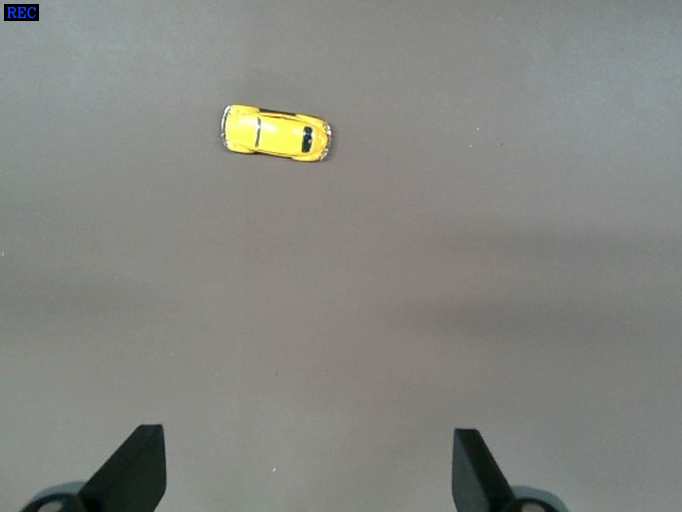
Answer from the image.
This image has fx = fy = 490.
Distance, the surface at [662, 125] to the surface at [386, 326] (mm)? 372
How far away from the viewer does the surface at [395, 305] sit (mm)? 576
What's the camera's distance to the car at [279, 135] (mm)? 494
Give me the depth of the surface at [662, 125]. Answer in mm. 517
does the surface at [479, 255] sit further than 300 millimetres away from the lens Yes.
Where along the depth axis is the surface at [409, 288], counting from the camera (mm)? 570
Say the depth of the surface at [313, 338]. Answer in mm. 589
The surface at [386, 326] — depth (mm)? 583
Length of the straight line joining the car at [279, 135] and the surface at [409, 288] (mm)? 226
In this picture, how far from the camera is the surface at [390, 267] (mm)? 564
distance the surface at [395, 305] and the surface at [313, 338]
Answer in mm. 105
